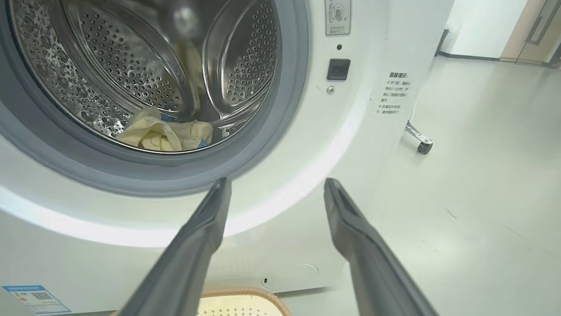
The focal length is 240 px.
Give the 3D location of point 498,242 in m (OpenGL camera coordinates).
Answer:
(0.609, -0.237, -0.669)

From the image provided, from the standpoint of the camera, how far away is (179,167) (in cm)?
31.6

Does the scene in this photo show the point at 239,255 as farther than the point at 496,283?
No

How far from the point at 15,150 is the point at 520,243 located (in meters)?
1.077

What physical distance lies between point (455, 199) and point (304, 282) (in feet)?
2.054

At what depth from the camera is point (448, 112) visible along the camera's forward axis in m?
1.351

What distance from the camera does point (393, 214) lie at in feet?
2.385

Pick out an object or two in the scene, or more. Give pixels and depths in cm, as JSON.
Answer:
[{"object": "perforated steel drum", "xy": [134, 51], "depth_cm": 51.5}, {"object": "grey gasket", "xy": [286, 101], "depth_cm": 26.0}]

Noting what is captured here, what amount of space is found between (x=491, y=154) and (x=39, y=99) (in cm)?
142.3

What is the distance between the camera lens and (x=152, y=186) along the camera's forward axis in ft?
0.990

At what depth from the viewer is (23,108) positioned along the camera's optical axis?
23.9cm

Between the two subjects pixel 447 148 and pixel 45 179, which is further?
pixel 447 148

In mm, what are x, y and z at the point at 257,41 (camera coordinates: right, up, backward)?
(-52, 267, -545)

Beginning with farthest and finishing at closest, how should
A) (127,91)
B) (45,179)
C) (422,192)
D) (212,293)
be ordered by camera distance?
(422,192) → (127,91) → (212,293) → (45,179)

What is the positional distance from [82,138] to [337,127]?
0.327 meters

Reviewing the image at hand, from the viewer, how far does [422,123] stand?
4.002 ft

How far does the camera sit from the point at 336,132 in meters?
0.291

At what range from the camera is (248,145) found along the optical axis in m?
0.290
